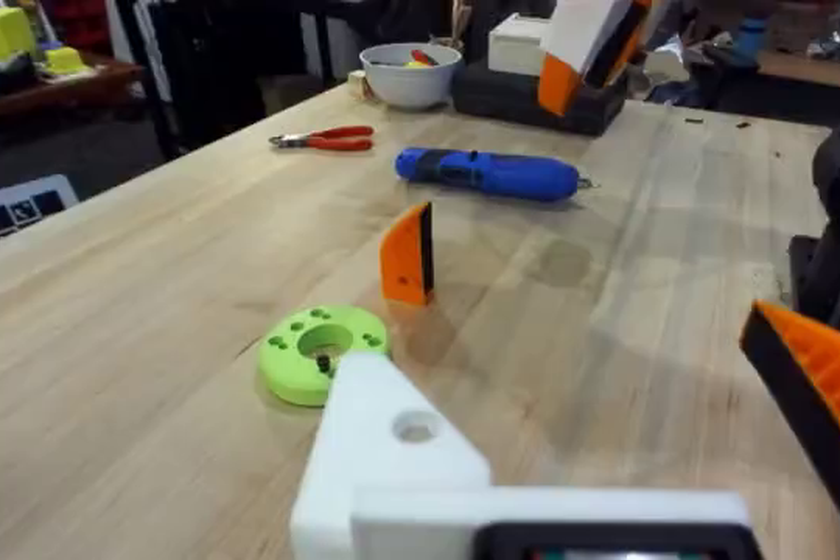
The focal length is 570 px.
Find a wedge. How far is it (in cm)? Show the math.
Pixel: (408, 254)
Endpoints: (378, 254), (433, 254)
Apparent span = 433 - 378 = 55 px
Physical span: about 4.3 cm
Depth = focal length * physical span / apparent span = 570 * 4.3 / 55 = 44.6 cm
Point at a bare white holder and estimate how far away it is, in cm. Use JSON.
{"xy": [388, 451], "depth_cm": 11.8}
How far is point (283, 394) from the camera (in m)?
0.370
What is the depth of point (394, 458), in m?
0.116
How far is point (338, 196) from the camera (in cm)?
62.3
